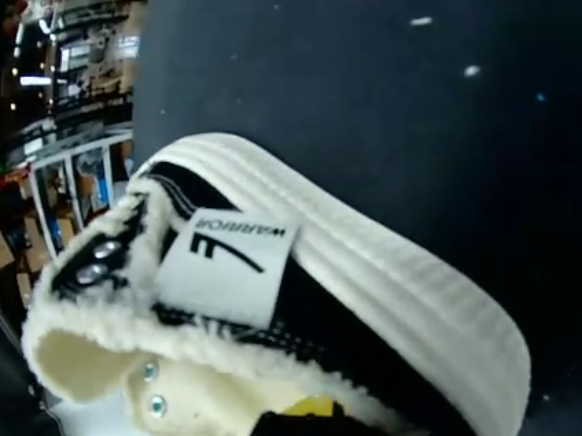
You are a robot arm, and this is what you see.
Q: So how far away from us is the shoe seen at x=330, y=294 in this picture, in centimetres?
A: About 6.7 centimetres.
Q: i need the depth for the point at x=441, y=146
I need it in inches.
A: About 2.8 inches.
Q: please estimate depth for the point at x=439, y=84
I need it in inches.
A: About 2.7 inches.
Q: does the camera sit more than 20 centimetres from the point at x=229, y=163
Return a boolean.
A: False
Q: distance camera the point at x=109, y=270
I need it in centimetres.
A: About 7.5 centimetres.
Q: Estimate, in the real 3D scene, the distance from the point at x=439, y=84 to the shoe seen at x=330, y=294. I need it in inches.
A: About 2.6 inches.
